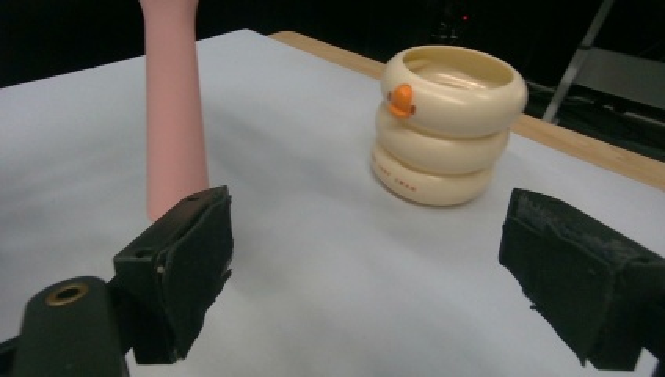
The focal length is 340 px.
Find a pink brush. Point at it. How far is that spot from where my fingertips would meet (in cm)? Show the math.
Where the fingertips would meet: at (359, 208), depth: about 11.2 cm
Pink brush: at (176, 139), depth: about 15.4 cm
Forward = object depth - fingertip depth = 15.4 - 11.2 = 4.2 cm
Right of the fingertips: about -7.9 cm
Down from the fingertips: about -2.9 cm
Straight-line distance = sqrt(forward^2 + right^2 + down^2) = sqrt(4.2^2 + (-7.9)^2 + (-2.9)^2) = 9.4 cm
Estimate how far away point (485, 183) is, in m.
0.27
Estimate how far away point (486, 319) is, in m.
0.20
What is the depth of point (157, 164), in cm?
15.6
